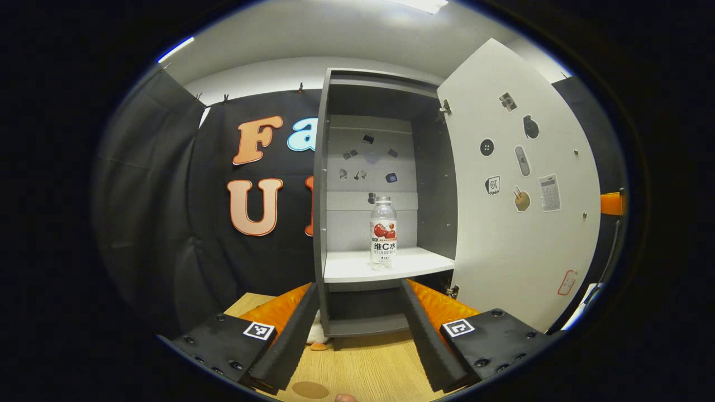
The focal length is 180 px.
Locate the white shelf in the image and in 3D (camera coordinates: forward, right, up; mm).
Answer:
[346,270], at (403, -23, -185)

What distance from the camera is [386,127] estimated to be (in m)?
0.698

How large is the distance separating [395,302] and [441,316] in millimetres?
544

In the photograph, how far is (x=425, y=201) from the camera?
615mm

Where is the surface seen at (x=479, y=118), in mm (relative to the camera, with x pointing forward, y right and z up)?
(289, 281, 219)

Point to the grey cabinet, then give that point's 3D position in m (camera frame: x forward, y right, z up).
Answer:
(319, 223), at (0.361, -0.075, -0.048)

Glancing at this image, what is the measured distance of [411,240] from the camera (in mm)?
676

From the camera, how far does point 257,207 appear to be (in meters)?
0.780

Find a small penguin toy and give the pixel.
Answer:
(319, 337)

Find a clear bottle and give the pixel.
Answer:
(382, 233)

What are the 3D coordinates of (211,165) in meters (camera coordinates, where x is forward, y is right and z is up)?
(0.770, -0.835, 0.248)

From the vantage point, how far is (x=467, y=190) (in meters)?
0.372

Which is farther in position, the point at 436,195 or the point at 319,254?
the point at 436,195

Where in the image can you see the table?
[368,368]

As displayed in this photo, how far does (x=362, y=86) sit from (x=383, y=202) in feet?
1.292

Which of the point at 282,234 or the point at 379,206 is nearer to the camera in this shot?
the point at 379,206

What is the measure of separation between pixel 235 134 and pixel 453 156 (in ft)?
3.586

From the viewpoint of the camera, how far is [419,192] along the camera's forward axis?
2.182 ft

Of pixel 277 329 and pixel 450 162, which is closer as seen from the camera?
pixel 277 329

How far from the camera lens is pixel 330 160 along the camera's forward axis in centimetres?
66.4

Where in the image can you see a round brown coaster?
[310,389]

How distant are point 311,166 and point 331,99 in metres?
0.388

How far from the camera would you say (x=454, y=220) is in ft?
1.397
